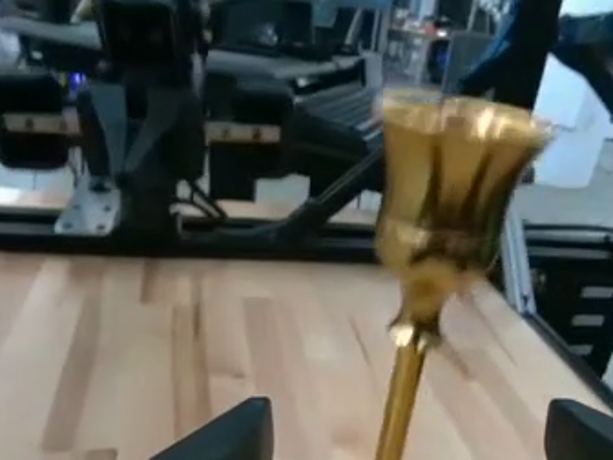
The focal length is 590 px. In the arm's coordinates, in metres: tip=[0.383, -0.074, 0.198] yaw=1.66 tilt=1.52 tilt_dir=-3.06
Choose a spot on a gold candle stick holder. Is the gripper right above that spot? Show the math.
Gold candle stick holder: pixel (466, 143)
Where the gripper would land: (413, 422)
Error right in the picture ≈ 0.000 m
Error up in the picture ≈ 0.004 m
Picture right, in the arm's axes = (cos(yaw), sin(yaw)) = (cos(1.66), sin(1.66)) = (-0.089, 0.996)
Picture up, in the arm's axes = (-sin(yaw), cos(yaw)) = (-0.996, -0.089)
Move = error right × picture right + error up × picture up = 0.000 × (-0.089, 0.996) + 0.004 × (-0.996, -0.089) = (-0.004, 0.000) m
New position = tip + move = (0.383, -0.074) + (-0.004, 0.000) = (0.379, -0.074) m
Distance to move = √((-0.004)² + 0.000²) = 0.004 m
Lined up (within 0.02 m)? 0.004 < 0.02, so yes
